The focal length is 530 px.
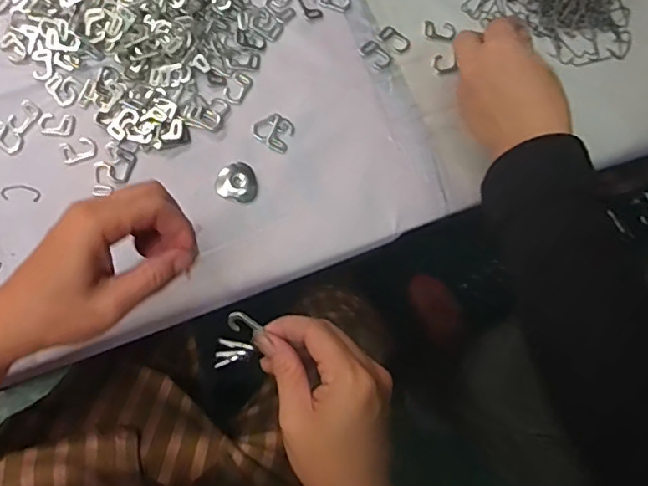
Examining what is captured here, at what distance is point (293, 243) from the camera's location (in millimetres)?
465

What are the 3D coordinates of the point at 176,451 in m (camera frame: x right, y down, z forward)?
(-0.145, 0.196, 0.517)

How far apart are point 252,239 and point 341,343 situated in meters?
0.161

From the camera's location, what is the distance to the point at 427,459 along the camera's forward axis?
2.665ft

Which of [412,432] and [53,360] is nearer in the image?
[53,360]

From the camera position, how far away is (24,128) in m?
0.431

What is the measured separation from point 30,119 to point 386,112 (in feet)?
1.066

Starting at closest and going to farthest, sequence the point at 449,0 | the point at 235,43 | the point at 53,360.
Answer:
the point at 53,360 → the point at 235,43 → the point at 449,0

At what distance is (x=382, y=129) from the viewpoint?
1.605 feet

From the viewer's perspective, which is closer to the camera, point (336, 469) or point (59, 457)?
point (336, 469)

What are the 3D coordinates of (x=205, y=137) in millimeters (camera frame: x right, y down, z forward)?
(-109, -97, 462)

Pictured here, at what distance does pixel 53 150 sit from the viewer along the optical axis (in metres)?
0.433

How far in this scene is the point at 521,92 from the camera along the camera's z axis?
1.222 ft

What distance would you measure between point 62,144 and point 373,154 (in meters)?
0.279

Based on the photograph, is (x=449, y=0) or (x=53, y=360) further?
(x=449, y=0)

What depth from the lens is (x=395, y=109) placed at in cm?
49.6

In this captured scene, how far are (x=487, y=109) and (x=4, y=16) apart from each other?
17.00 inches

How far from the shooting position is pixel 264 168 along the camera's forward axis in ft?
1.535

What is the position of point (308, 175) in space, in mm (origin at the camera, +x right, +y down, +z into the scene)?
(-16, -62, 473)

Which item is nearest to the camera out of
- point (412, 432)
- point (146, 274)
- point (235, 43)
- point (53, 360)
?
point (146, 274)

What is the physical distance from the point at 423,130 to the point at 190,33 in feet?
0.754

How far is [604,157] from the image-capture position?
1.772 feet
